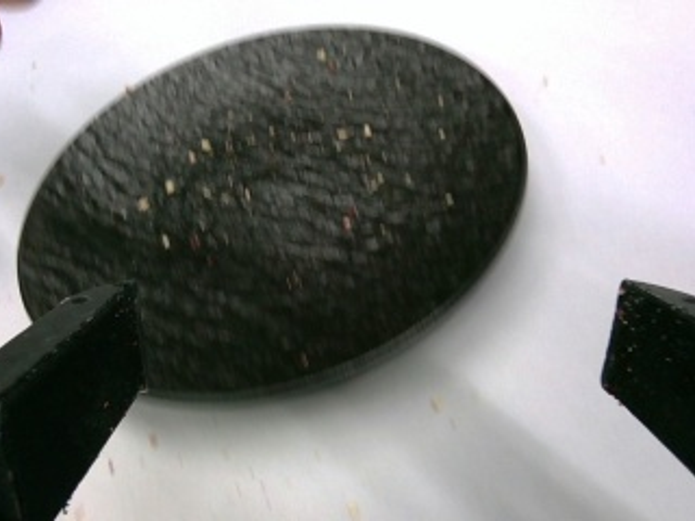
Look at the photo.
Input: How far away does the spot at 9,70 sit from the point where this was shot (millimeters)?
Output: The depth is 337 mm.
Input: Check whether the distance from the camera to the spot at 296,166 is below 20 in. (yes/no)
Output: Yes
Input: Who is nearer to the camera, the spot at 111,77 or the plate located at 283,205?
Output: That would be the plate located at 283,205.
